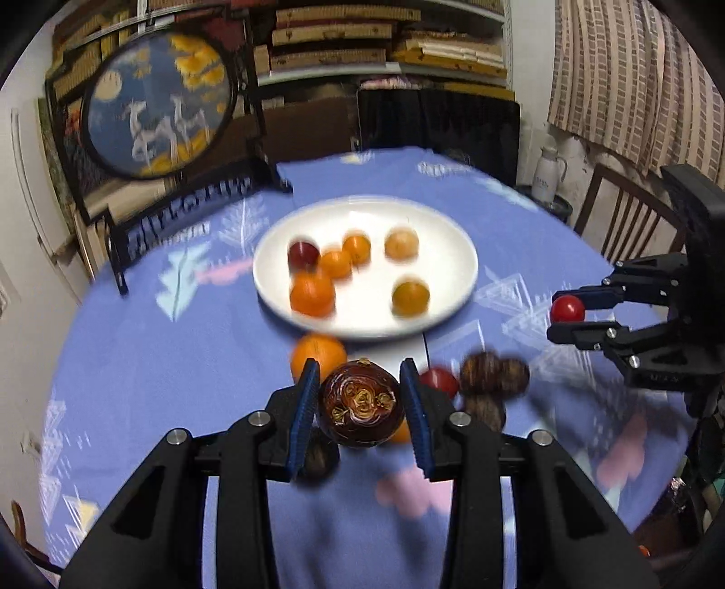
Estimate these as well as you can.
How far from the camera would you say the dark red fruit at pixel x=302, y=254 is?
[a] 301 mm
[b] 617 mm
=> a
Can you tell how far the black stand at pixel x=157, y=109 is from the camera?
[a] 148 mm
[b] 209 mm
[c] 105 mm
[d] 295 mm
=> d
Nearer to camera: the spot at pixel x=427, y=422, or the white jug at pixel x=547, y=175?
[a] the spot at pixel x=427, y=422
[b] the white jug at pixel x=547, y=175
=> a
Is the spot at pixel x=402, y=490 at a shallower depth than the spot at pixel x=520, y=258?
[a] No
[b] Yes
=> b
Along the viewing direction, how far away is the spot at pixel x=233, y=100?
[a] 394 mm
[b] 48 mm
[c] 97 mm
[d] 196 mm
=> a
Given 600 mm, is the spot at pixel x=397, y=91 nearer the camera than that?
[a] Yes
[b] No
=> b
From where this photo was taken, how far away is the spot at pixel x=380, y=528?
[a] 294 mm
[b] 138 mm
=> b
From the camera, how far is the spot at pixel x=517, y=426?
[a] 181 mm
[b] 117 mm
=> a
